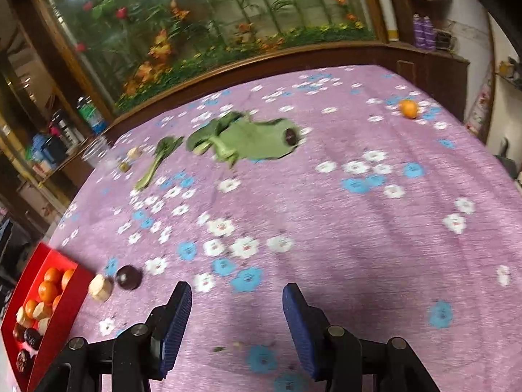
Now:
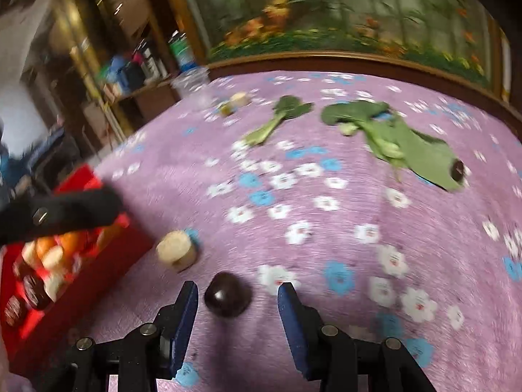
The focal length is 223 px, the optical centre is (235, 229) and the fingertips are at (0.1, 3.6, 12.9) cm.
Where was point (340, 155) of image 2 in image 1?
[193, 173]
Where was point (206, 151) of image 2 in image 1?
[115, 204]
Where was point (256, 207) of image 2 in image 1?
[143, 230]
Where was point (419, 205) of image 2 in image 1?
[246, 182]
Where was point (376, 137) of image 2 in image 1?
[217, 146]
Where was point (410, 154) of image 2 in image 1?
[244, 146]
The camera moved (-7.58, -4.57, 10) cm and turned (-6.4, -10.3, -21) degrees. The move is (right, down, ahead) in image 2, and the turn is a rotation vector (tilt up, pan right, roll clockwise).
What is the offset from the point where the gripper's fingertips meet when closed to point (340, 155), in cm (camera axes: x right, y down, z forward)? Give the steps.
Match in image 1: (193, 173)
Lens distortion: too large to triangulate
Depth by eye: about 20.4 cm
Right of the camera: about 10.9 cm
Down from the camera: about -7.6 cm
Offset = (right, down, depth) - fingertips = (10.9, -7.6, 20.4) - (0.1, 3.6, 12.9) = (10.8, -11.2, 7.5) cm
Between the fingers? no
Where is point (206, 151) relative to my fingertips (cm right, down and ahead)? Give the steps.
Match in image 1: (115, 204)
Lens distortion: too large to triangulate
Depth by eye: about 27.4 cm
Right of the camera: about -3.8 cm
Down from the camera: about -10.0 cm
Offset = (right, down, depth) - fingertips = (-3.8, -10.0, 27.4) - (0.1, 3.6, 12.9) = (-3.9, -13.6, 14.5) cm
Between the fingers? no
